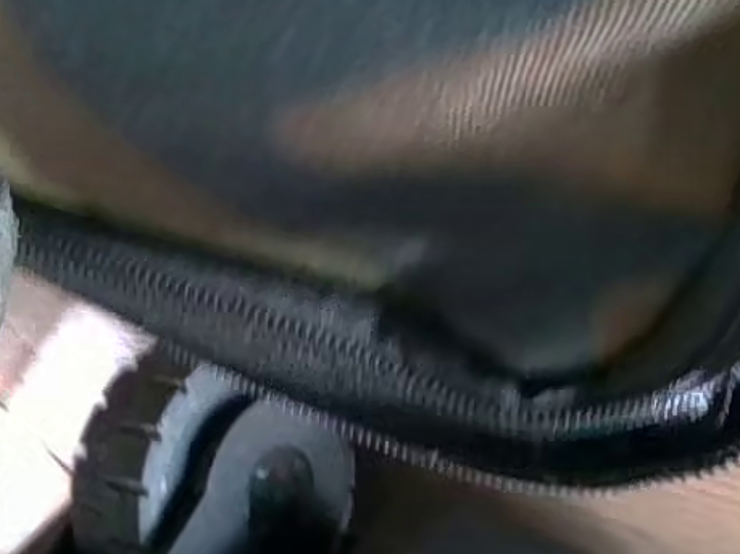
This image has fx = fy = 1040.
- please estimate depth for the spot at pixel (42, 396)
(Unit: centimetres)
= 73.6
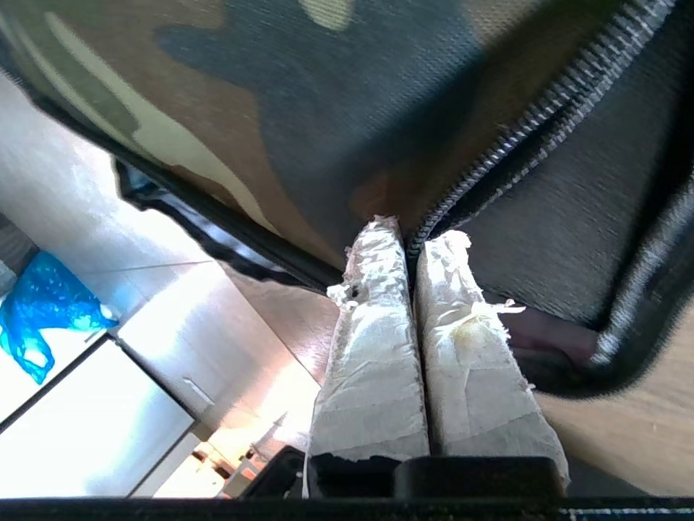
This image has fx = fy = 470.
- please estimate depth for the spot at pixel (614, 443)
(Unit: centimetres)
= 44.2
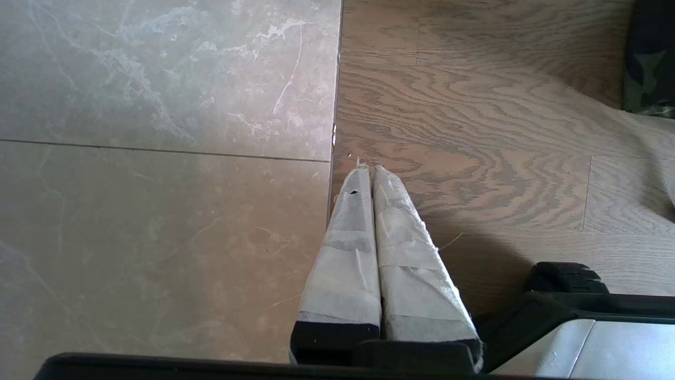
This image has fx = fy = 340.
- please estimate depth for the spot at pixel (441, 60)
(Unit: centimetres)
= 56.8
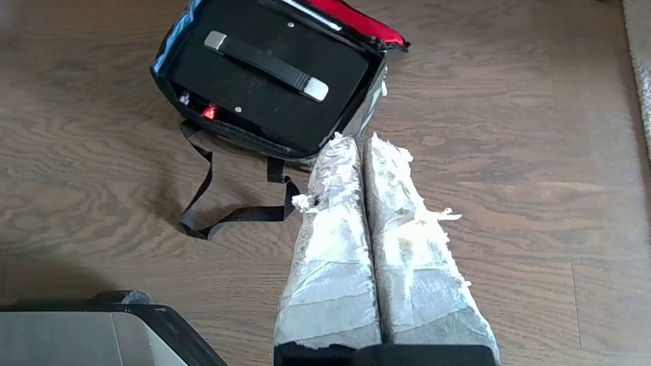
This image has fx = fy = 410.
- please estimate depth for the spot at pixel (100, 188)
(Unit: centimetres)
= 71.1
